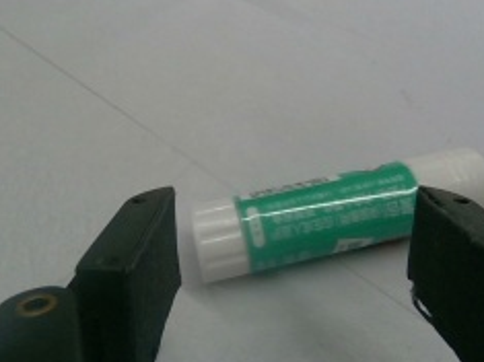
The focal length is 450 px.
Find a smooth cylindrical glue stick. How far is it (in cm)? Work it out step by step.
Location: (268, 229)
Edges: (335, 175), (351, 248)
Size in pixels = √((351 - 335)² + (248 - 175)²) = 75 px
Physical size ≈ 2.3 cm
Distance from the camera = focal length · physical size / size in pixels = 450 · 2.3 / 75 = 13.8 cm
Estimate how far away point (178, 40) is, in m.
0.22
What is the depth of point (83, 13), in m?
0.23
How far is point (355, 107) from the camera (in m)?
0.19
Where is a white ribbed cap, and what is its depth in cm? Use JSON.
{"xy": [454, 169], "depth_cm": 14.5}
